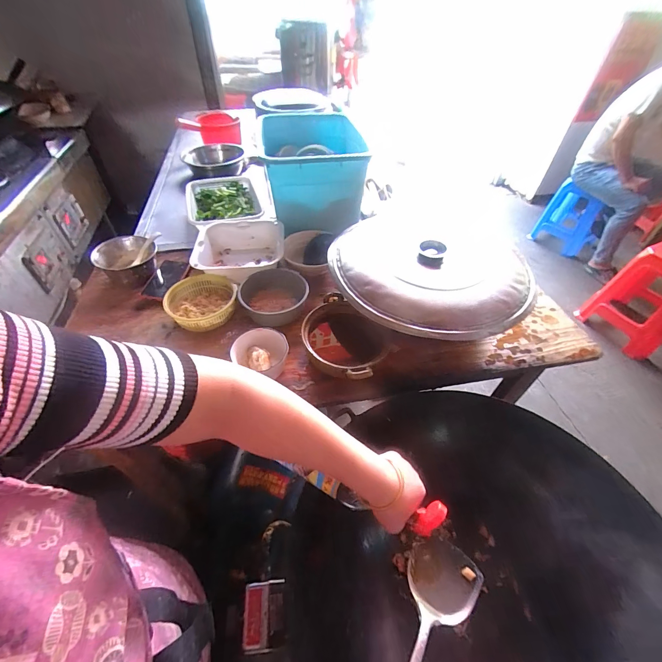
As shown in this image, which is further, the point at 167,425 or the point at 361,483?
the point at 361,483

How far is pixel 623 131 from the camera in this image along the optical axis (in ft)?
6.200

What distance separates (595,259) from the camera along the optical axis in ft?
7.362

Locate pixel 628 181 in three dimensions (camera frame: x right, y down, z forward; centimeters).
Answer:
(188.5, -94.8, 202.9)

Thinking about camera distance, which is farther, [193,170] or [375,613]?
[193,170]

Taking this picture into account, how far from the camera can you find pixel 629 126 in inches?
72.93

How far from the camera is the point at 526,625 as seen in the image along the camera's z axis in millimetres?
552

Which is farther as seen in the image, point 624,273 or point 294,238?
point 624,273

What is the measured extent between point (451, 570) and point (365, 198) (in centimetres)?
114.8

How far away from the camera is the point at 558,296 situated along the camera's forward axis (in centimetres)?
203.6

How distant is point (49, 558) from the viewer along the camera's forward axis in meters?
0.188

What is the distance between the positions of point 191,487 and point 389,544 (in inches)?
28.73

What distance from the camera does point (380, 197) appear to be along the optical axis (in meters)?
1.179

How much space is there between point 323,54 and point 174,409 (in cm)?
202.7

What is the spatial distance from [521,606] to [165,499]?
87.7 cm

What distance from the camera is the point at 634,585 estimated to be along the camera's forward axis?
0.422 m

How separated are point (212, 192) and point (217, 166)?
0.670ft

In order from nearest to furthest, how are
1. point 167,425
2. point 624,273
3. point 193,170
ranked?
1. point 167,425
2. point 193,170
3. point 624,273

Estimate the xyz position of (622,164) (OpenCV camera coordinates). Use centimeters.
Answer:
(180.3, -103.1, 198.1)

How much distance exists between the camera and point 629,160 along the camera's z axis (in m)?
1.949

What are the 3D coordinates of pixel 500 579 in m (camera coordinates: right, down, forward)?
(0.314, 0.461, 0.593)

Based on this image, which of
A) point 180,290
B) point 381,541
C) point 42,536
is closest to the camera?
point 42,536

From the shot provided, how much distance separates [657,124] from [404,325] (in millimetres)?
2354
